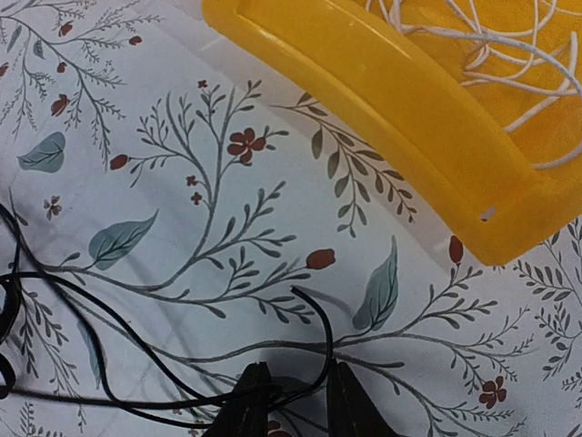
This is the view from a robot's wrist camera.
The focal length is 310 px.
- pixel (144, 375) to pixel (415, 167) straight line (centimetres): 11.3
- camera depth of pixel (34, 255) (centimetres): 10.0
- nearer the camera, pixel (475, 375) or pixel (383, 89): pixel (383, 89)
